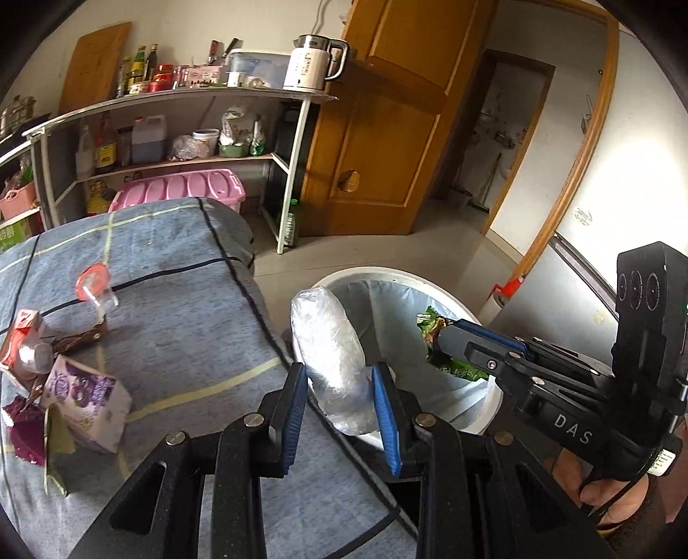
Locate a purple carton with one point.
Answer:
(81, 400)

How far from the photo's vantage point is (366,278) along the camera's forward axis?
1.154 feet

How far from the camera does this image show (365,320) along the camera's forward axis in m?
0.389

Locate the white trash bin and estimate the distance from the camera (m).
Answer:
[494,400], 0.232 m

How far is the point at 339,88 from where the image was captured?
33.25 inches

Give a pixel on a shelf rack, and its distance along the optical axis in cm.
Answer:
[290, 168], 92.8 cm

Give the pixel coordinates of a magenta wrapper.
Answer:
(21, 434)

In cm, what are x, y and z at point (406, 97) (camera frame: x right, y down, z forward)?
(31.6, -98.2, 97.0)

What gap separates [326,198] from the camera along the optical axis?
4.082ft

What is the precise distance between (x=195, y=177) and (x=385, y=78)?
945 mm

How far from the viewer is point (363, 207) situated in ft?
4.506

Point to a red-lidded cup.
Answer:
(92, 280)

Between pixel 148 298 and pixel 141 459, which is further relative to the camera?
pixel 148 298

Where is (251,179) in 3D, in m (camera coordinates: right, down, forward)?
(-0.474, -0.646, 1.244)

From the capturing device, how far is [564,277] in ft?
1.598

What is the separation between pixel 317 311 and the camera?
0.117 meters

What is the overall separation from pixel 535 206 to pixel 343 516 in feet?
8.421

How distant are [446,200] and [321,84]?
7.988 feet

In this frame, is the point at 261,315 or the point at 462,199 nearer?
the point at 261,315

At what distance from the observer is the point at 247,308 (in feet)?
0.810

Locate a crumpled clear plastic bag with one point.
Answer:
(331, 344)

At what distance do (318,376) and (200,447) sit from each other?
5.9 cm

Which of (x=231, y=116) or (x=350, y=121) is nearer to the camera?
(x=231, y=116)
